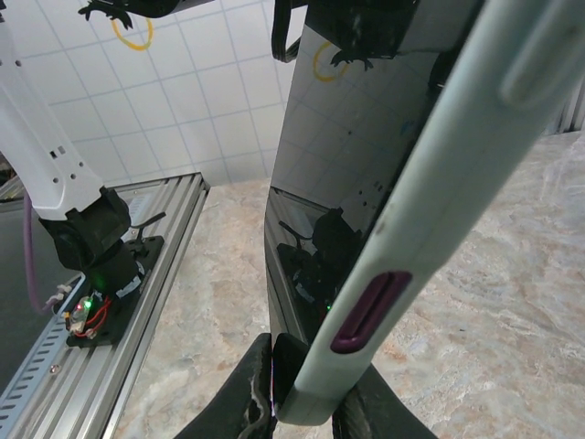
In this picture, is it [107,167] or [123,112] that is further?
[107,167]

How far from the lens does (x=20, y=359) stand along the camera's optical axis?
43.8 centimetres

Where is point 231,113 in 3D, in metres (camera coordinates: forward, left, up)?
(0.684, 0.123, 0.203)

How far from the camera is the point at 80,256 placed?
0.42 m

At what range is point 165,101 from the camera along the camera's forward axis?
26.36 inches

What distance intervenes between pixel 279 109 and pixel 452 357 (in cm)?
51.4

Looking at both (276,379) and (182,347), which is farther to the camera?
(182,347)

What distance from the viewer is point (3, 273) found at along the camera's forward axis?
59.5 cm

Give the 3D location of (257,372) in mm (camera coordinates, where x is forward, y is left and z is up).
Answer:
(70, 8, -30)

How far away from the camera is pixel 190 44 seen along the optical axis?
24.06 inches

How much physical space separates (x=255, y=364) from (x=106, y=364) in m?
0.42

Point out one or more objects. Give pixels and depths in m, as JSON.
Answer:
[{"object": "phone case", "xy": [430, 183], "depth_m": 0.042}]

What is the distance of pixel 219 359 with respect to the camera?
385 mm

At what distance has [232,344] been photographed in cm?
39.9

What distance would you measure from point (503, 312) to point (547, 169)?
1.018 feet

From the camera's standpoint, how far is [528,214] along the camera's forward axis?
481 mm

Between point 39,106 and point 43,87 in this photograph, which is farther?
point 43,87

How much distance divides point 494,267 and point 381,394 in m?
0.42
